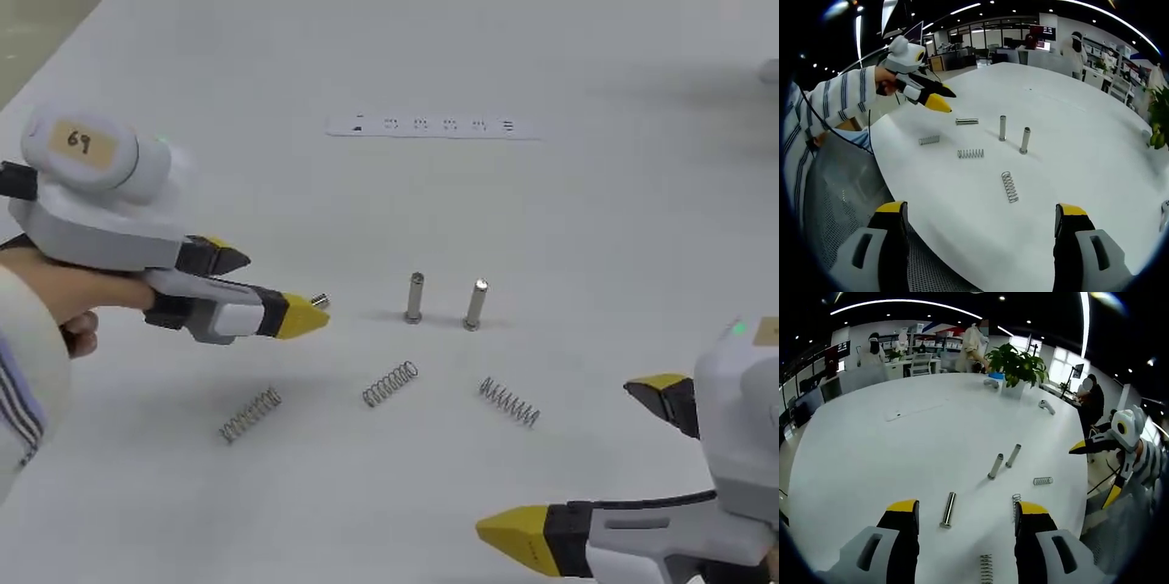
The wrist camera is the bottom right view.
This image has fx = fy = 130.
From the lens, the potted plant located at (1016, 365) is about 58 cm away.
The point at (935, 370) lies at roughly 264 cm from the camera.
The potted plant located at (1016, 365) and the point at (935, 370) sit about 268 cm from each other.
The direct distance between the point at (920, 367) and the point at (984, 427) works out to 296 cm.
The distance from the camera to the point at (955, 349) is 419 cm.
